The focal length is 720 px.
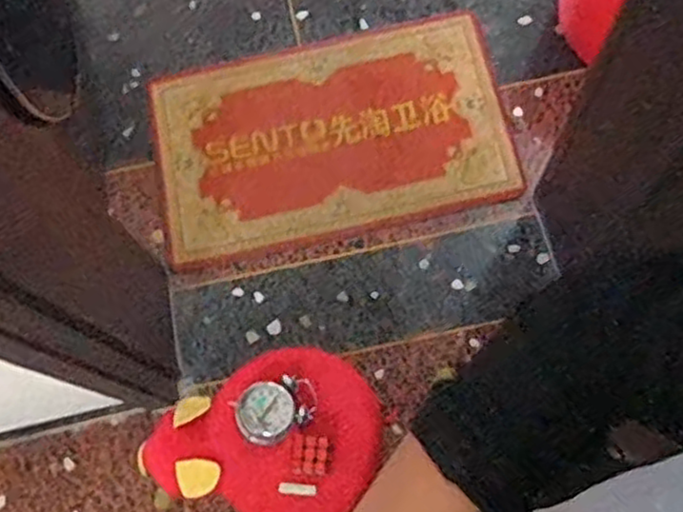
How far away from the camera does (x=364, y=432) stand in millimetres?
1126

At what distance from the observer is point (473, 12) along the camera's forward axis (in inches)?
61.99

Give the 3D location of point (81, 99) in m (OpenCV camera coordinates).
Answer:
(-0.530, -0.320, 1.467)

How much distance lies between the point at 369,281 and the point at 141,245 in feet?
1.496

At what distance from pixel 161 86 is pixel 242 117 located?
18.5cm

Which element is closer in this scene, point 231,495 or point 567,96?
point 231,495

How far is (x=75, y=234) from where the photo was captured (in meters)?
1.338

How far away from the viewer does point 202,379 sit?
1360mm

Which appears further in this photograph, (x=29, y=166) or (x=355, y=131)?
(x=355, y=131)

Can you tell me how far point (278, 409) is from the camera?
1063 millimetres

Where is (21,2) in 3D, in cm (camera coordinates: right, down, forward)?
(-61.8, -49.1, 139.0)

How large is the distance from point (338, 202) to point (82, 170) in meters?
0.509

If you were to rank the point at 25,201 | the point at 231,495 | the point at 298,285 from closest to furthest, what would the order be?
1. the point at 231,495
2. the point at 25,201
3. the point at 298,285

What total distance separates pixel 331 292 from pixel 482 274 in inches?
11.73

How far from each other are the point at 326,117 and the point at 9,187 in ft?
2.061

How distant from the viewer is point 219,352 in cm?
138.8

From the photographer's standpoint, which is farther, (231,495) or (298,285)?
(298,285)

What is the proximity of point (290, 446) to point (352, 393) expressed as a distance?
0.497 feet

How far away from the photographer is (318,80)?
1.529m

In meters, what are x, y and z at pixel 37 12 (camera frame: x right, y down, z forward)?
(-0.597, -0.478, 1.412)

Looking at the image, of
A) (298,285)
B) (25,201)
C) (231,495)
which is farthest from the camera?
(298,285)

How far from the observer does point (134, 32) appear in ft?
5.082

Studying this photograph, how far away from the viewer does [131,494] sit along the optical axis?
4.281 ft
